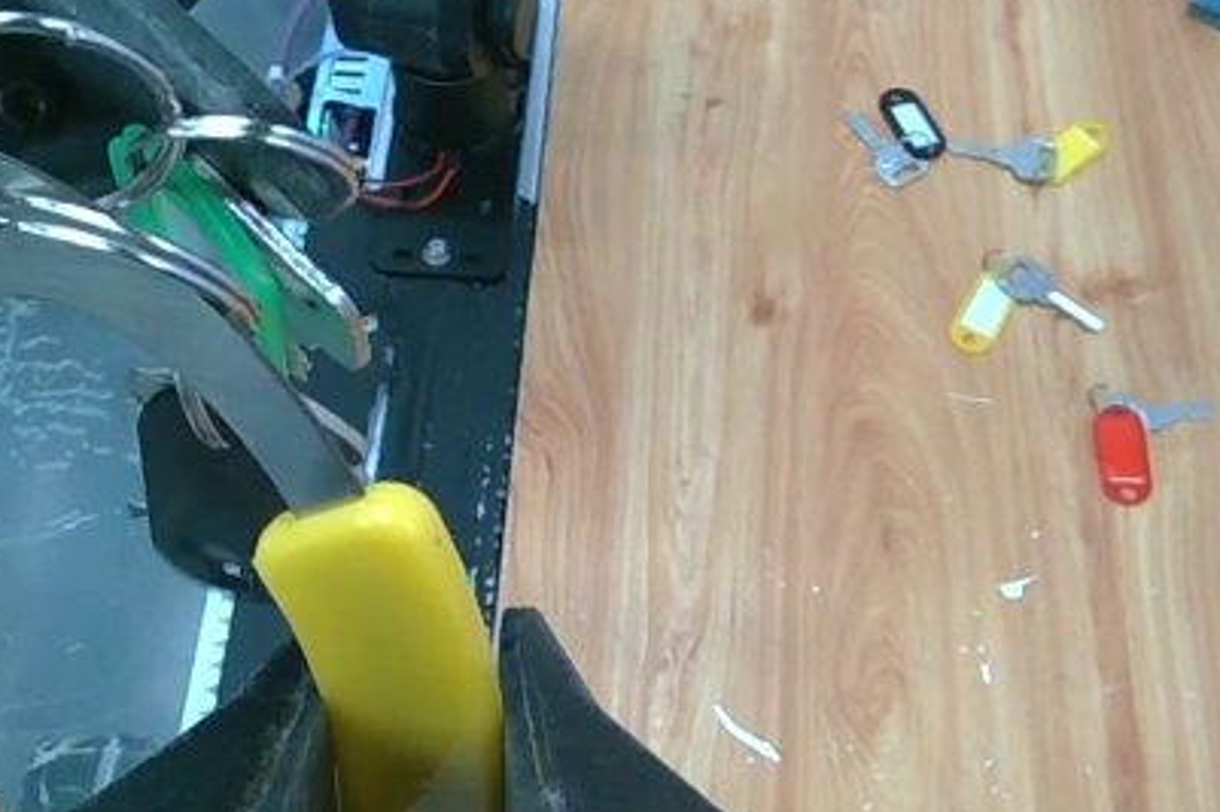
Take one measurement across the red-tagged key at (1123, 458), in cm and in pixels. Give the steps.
Actual span ≈ 4.5 cm
Opposite edges: (1118, 410), (1128, 504)
Apparent span = √((1128 - 1118)² + (504 - 410)²) = 95 px
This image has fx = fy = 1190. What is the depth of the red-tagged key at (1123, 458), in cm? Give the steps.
Distance = focal length × actual span / apparent span = 1190 × 4.5 / 95 = 56.4 cm
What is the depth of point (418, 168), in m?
0.62
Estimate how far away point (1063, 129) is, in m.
0.61
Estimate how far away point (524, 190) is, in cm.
61.6
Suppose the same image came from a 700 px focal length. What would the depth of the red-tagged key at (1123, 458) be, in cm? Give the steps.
Distance = focal length × actual span / apparent span = 700 × 4.5 / 95 = 33.2 cm
